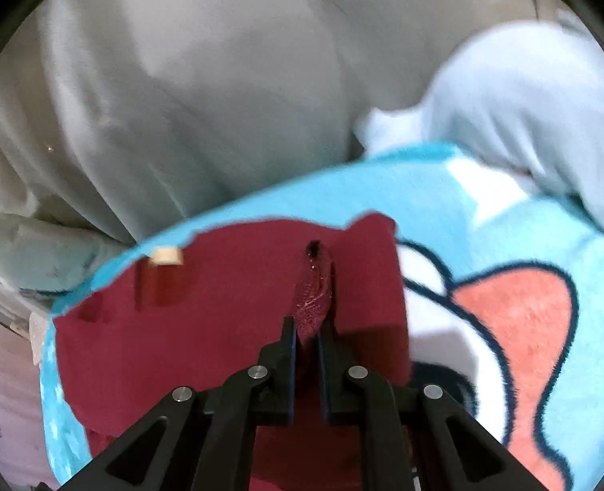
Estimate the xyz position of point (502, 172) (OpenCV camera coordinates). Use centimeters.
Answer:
(18.4, -7.1, 16.4)

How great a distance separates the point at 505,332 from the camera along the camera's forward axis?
0.364 ft

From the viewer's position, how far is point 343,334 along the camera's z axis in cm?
11.9

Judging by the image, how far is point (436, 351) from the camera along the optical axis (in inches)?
4.88

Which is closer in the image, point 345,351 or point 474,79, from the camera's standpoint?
point 345,351

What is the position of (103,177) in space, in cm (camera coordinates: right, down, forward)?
(-26.8, -9.6, 24.2)

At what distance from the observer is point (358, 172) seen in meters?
0.220

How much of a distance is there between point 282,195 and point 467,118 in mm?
190

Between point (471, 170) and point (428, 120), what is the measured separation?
0.069 meters

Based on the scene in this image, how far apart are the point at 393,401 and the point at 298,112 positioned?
0.252 metres

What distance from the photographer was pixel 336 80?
0.662ft

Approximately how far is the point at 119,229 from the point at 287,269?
35.6cm

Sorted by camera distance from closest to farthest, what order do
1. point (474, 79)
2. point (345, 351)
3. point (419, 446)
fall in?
point (419, 446), point (345, 351), point (474, 79)

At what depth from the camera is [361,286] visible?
13.1 centimetres

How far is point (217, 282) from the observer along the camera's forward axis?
0.615 feet

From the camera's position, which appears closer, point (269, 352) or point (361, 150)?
point (269, 352)

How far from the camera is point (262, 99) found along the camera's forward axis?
20.9cm

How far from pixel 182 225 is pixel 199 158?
0.083 metres

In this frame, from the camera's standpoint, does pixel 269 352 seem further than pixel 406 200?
No

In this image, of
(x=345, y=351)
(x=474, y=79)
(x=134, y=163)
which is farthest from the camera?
(x=134, y=163)

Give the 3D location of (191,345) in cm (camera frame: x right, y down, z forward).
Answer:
(-8.2, 7.3, 15.7)

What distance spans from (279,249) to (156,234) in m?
0.276

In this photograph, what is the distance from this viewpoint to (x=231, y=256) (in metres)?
0.202
